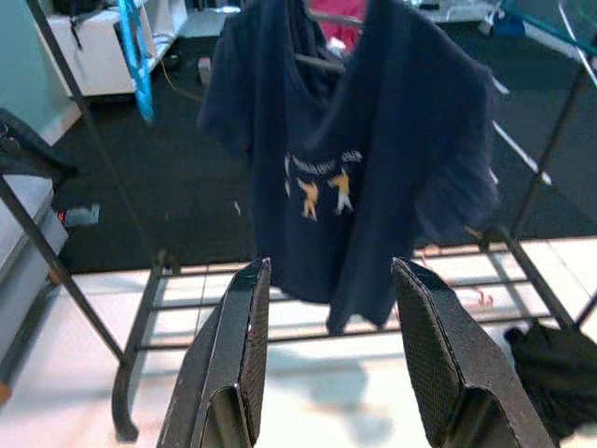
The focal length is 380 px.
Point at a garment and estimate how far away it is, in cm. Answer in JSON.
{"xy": [369, 156], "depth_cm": 48.1}
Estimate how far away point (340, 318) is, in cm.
68.2
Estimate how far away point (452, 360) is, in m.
0.072
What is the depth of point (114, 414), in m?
0.794
